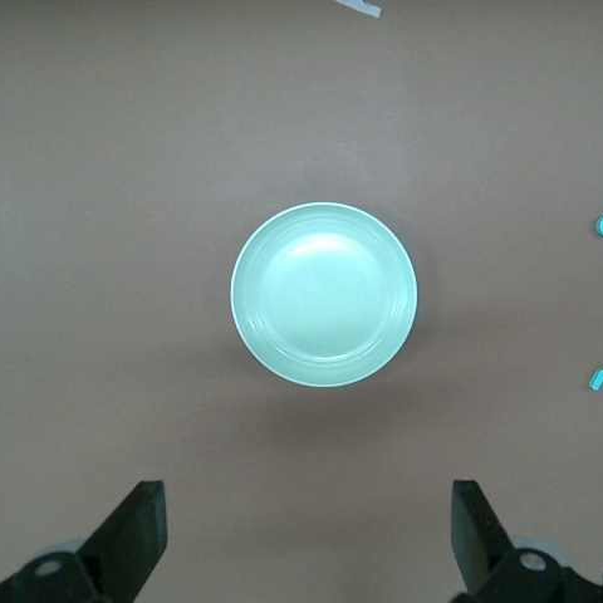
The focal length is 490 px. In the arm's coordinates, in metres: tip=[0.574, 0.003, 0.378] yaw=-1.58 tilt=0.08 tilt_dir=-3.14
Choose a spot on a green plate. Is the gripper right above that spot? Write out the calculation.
Green plate: at (324, 288)
Where the gripper would land: (330, 308)
Error right in the image ≈ -0.006 m
Error up in the image ≈ 0.022 m
Image right, in the arm's axes = (cos(yaw), sin(yaw)) = (cos(-1.58), sin(-1.58)) = (-0.009, -1.000)
Image up, in the arm's axes = (-sin(yaw), cos(yaw)) = (1.000, -0.009)
Move = error right * image right + error up * image up = -0.006 * (-0.009, -1.000) + 0.022 * (1.000, -0.009) = (0.022, 0.006) m
Target = tip + move = (0.574, 0.003) + (0.022, 0.006) = (0.596, 0.009) m
Distance to move = sqrt(0.022^2 + 0.006^2) = 0.023 m
Lined up (within 0.02 m)? 0.023 >= 0.02, so no
